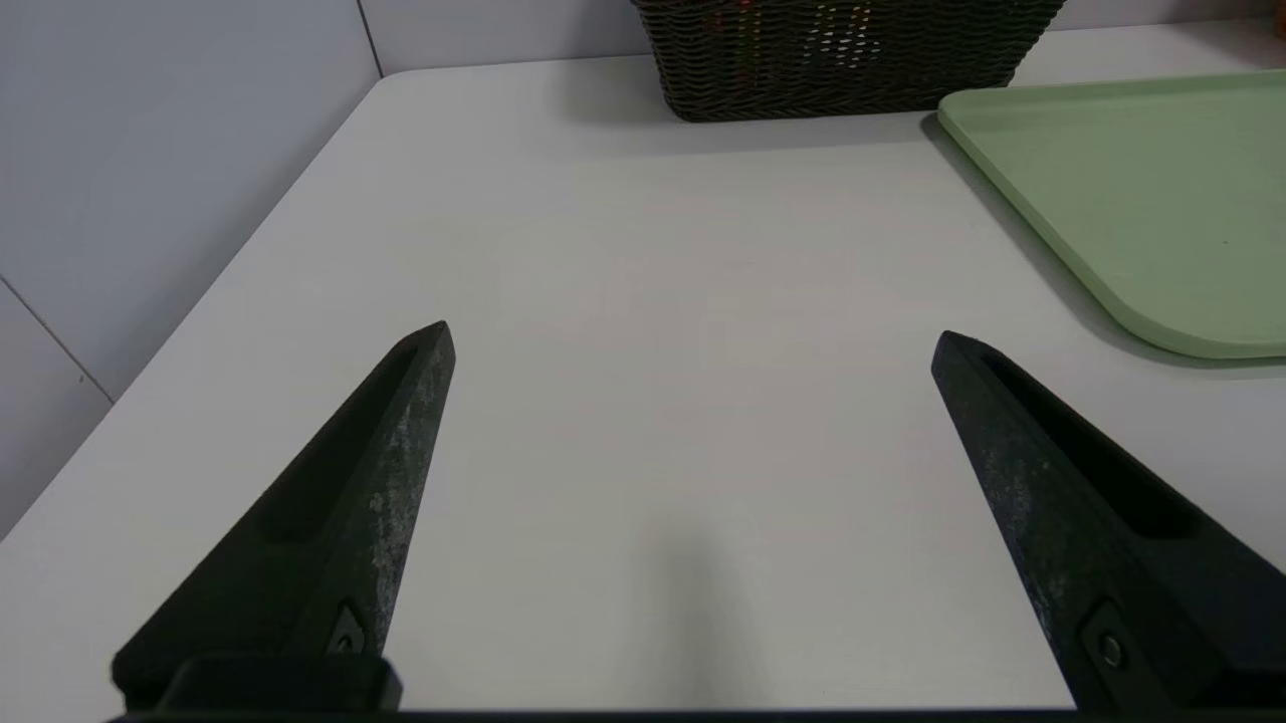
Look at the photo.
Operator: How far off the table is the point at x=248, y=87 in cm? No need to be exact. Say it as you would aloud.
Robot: six centimetres
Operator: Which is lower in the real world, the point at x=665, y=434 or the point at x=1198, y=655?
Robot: the point at x=665, y=434
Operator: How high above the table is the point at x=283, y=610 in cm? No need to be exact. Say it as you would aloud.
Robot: twelve centimetres
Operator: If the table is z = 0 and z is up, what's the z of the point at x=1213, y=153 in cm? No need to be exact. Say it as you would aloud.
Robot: zero centimetres
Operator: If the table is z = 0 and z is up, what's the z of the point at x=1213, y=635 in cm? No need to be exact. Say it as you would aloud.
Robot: twelve centimetres
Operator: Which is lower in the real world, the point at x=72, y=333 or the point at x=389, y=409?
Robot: the point at x=72, y=333
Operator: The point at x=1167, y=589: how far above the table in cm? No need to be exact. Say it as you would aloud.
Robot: eleven centimetres
